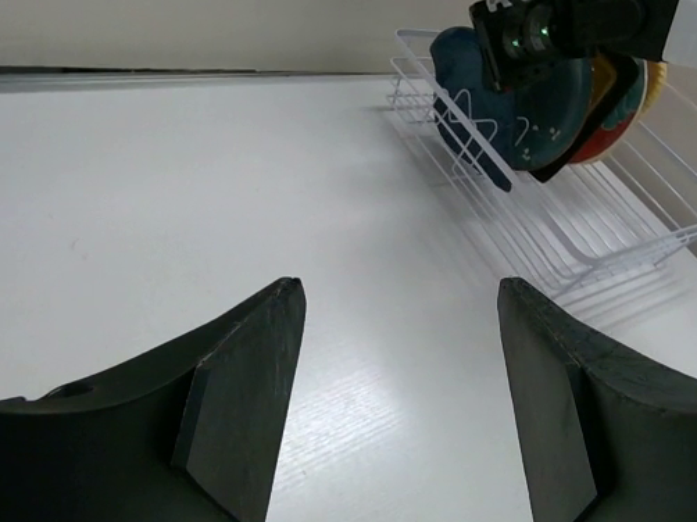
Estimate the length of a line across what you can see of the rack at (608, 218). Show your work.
True size ≈ 42.5 cm
Edge pixels: (398, 123), (680, 248)
Size in the image = √((680 − 398)² + (248 − 123)²) = 308 px
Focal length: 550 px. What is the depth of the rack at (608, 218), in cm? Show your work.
Depth = focal length × true size ÷ size in the image = 550 × 42.5 ÷ 308 = 75.9 cm
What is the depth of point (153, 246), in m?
0.493
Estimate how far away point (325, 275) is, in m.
0.540
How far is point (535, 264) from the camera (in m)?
0.661
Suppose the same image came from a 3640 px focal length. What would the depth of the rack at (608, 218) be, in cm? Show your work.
Depth = focal length × true size ÷ size in the image = 3640 × 42.5 ÷ 308 = 502.3 cm
